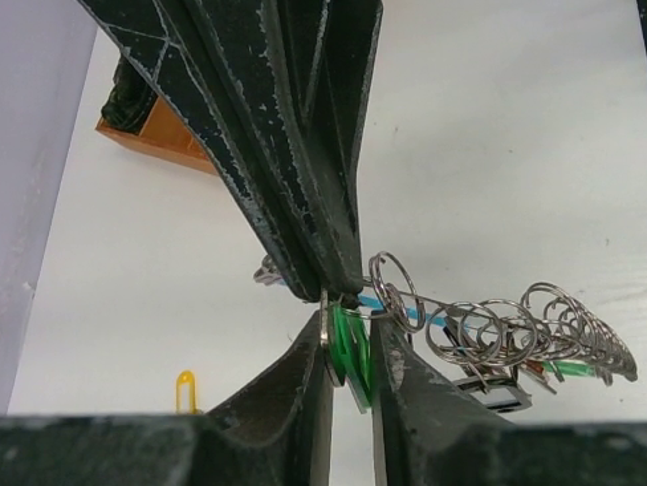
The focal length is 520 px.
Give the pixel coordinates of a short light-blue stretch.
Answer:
(426, 318)

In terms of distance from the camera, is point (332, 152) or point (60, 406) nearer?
point (332, 152)

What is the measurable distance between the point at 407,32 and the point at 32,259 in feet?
1.799

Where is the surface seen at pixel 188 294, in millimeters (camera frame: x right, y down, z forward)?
(-137, 53, 539)

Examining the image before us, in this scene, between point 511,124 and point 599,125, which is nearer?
point 599,125

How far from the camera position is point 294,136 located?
96mm

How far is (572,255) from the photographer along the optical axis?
0.359 metres

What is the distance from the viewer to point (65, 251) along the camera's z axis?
673mm

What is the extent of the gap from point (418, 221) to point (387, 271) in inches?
1.95

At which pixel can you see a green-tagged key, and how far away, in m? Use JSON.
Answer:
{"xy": [354, 351], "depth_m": 0.128}

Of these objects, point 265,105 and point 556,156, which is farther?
point 556,156

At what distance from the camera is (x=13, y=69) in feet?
2.380

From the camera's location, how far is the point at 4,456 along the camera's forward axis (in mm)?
34

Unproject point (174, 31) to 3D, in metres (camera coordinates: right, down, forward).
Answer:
(-0.025, -0.035, 0.088)

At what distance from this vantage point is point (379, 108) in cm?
49.0

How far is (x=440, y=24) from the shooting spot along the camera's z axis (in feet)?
1.594

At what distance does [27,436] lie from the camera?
0.113 feet

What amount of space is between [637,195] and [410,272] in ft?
0.575

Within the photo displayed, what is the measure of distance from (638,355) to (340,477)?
0.232 metres
